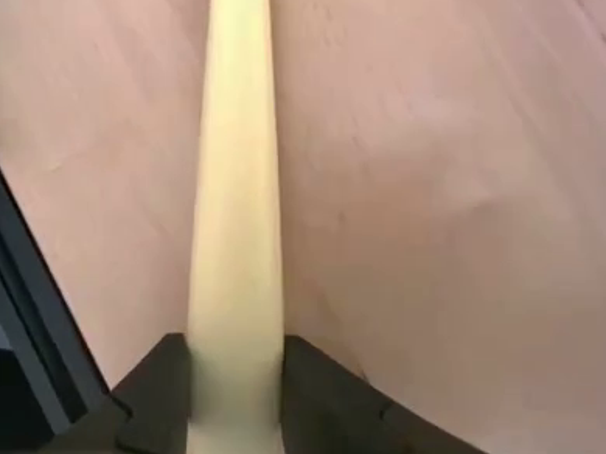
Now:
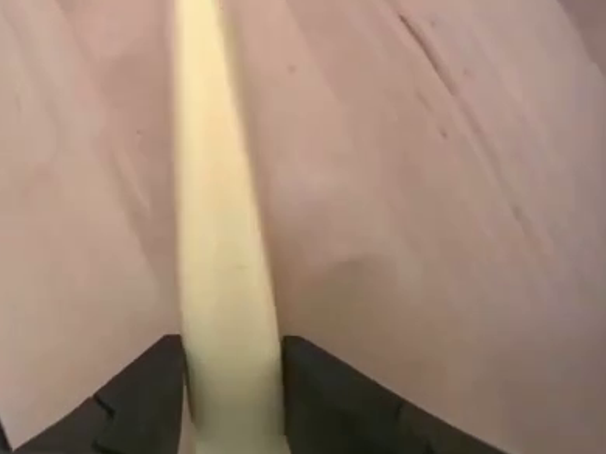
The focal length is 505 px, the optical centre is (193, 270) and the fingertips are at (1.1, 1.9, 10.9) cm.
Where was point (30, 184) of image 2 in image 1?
[122, 142]
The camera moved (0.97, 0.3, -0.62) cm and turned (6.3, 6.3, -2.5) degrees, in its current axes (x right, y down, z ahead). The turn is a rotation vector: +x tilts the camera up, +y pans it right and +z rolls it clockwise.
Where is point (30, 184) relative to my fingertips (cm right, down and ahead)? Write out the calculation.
Same point in image 1: (122, 142)
Lens distortion: small
With the camera's turn undone = (122, 142) rotated by (-6.3, -6.3, 2.5) degrees = (71, 194)
Shift in x = 71 - 30 = 41 px
Pixels from centre = 71 - 193 = -122 px
Depth = (focal length * move right - pixels from centre * move ahead) / shift = (505 * 0.97 - (-122) * (-0.62)) / 41 = (489.85 - 75.64) / 41 = 414.21 / 41 = 10.1 cm
Right of the camera = (x - centre x) * depth / focal length = (30 - 193) * 10.1 / 505 = -3.3 cm
Down from the camera = (y - centre y) * depth / focal length = (184 - 270) * 10.1 / 505 = -1.7 cm
Offset = (right, down, depth) - fingertips = (-3.3, -1.7, 10.1) - (1.1, 1.9, 10.9) = (-4.4, -3.6, -0.8) cm
Is that point where the fingertips would close? no
